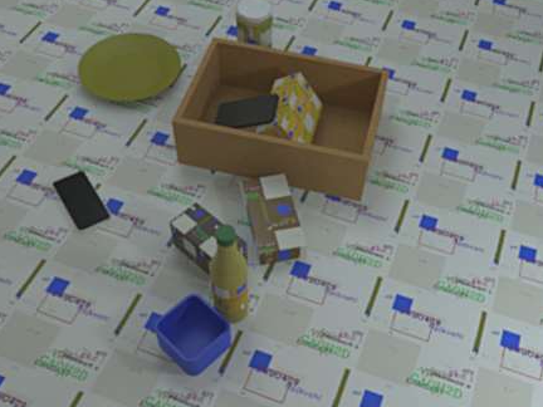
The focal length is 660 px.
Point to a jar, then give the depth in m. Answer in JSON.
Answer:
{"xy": [254, 21], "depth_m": 1.440}

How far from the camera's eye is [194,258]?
3.946 feet

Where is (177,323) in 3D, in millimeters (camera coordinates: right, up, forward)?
(-160, -206, 1134)

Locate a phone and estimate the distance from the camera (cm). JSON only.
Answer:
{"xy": [248, 112], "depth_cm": 133.5}

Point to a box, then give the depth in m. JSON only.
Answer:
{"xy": [273, 220], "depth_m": 1.231}

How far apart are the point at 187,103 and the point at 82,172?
0.833 feet

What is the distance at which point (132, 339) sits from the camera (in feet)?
3.682

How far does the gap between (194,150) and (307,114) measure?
9.53 inches

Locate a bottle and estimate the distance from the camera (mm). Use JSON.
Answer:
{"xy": [229, 276], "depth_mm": 1027}

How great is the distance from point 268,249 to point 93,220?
1.122 feet

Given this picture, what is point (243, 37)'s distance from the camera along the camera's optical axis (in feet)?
4.846

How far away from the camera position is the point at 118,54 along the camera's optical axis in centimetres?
156.3

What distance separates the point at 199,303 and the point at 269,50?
0.575m

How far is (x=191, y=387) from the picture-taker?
1.071 m

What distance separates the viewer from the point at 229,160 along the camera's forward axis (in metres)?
1.316

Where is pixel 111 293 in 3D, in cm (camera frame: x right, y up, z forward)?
(-28.3, -15.9, 117.8)

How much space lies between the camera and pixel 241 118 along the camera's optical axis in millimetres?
1335

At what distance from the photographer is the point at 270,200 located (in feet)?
4.134
